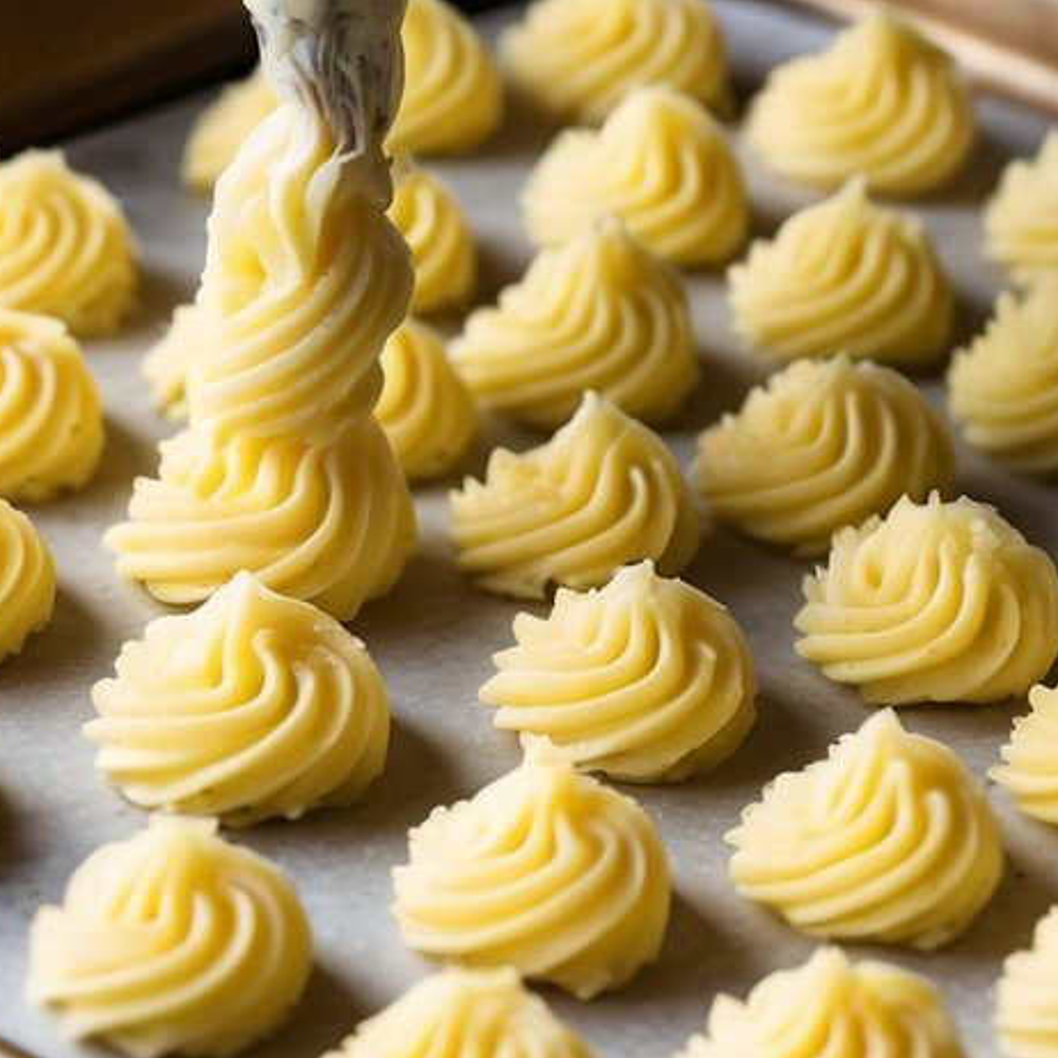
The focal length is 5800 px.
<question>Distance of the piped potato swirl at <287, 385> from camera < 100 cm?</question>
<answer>Yes.</answer>
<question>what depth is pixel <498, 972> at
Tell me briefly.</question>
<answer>That's 66.8 cm.</answer>
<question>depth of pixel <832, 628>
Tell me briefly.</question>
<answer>About 74.0 cm from the camera.</answer>
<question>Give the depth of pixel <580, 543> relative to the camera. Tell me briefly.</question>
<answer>Approximately 75.7 cm.</answer>
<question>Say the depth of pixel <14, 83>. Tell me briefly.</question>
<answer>Close to 86.1 cm.</answer>
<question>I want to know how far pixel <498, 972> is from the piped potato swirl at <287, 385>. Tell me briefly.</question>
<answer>approx 10.3 cm</answer>
